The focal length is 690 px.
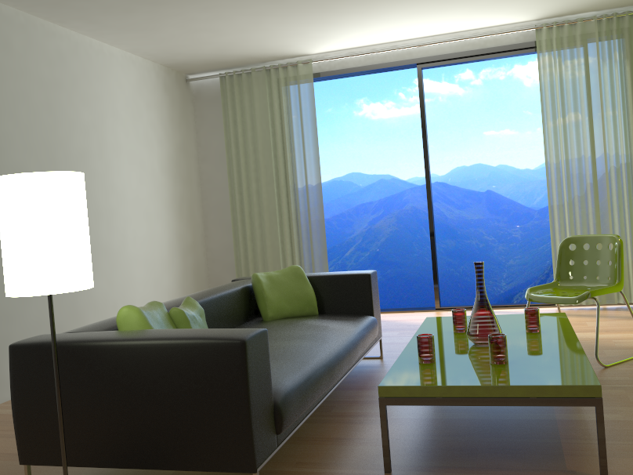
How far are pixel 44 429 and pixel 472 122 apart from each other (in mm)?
11145

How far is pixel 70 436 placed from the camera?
104 inches

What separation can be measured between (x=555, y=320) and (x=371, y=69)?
12.3ft

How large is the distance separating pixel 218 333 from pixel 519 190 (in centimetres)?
1083

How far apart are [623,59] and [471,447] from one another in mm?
4571

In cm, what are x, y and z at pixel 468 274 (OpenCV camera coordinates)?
(278, 68, 1287)

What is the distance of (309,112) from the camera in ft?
22.9

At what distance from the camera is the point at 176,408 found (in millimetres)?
2498

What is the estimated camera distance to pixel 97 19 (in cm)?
515

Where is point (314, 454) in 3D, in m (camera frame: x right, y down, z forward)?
(-0.01, 0.94, 3.03)

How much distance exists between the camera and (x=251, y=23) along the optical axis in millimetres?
5647

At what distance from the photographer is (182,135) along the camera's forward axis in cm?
715

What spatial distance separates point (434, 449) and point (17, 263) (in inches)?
72.7

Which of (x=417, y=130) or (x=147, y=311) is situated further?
(x=417, y=130)

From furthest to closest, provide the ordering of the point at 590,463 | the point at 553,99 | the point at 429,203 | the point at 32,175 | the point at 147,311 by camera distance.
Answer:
the point at 429,203, the point at 553,99, the point at 147,311, the point at 590,463, the point at 32,175

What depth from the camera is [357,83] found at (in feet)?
42.6

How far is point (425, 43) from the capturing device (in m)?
6.64

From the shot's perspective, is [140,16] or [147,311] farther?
[140,16]

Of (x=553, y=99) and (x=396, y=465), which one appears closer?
(x=396, y=465)

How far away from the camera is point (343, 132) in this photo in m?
13.0

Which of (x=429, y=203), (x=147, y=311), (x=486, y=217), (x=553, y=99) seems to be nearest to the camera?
(x=147, y=311)

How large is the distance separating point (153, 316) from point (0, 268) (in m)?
1.96

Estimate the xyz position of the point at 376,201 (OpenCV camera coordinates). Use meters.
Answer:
(1.12, -0.68, 13.06)
